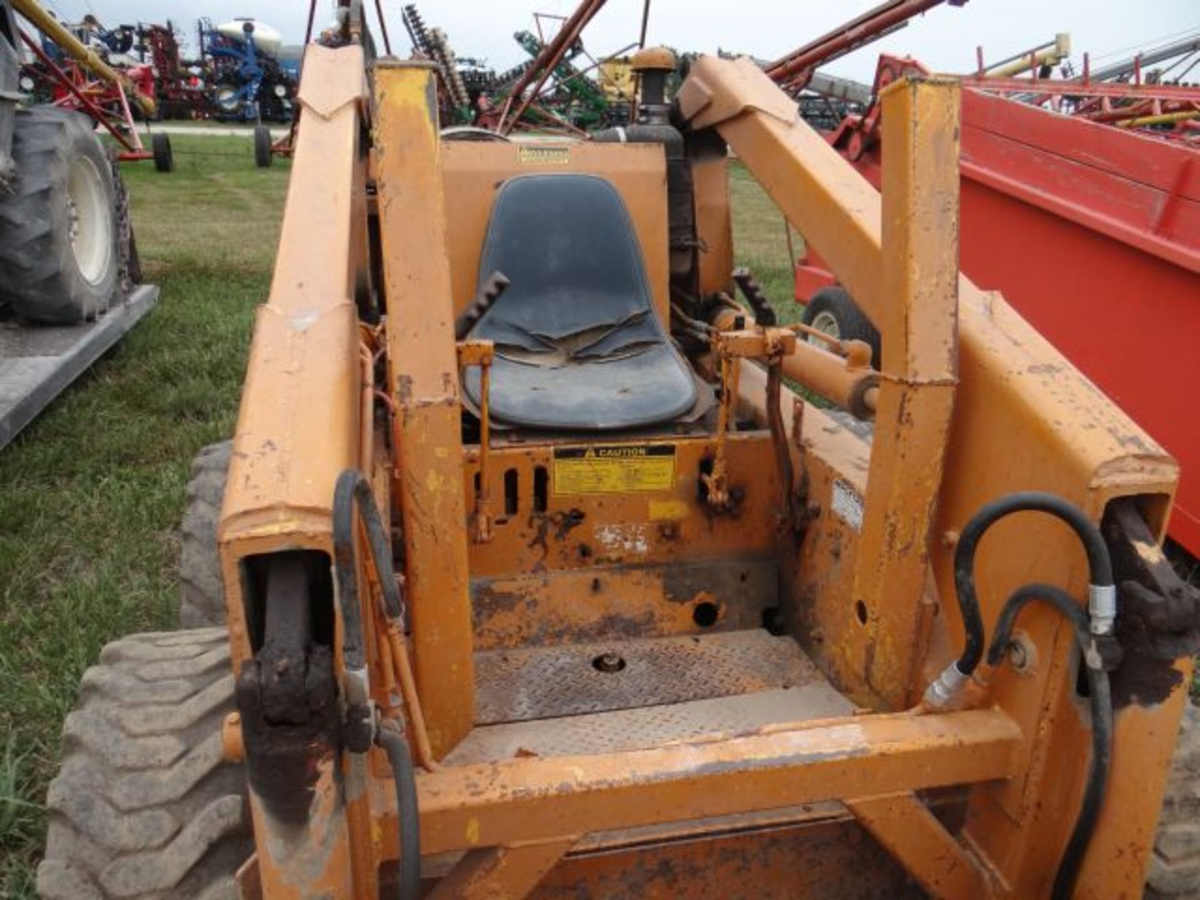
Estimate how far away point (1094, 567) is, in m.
1.727
